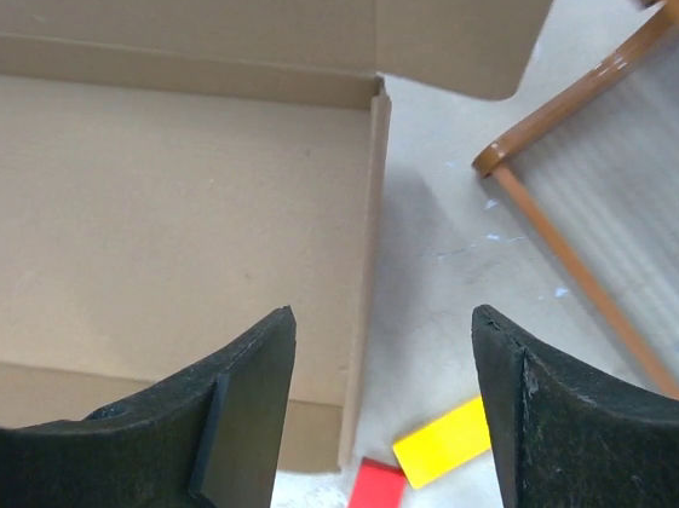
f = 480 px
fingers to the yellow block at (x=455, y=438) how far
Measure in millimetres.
163
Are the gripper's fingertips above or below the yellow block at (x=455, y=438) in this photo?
above
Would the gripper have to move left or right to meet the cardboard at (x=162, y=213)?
left
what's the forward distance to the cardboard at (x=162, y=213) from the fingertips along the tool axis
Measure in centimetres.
12.6
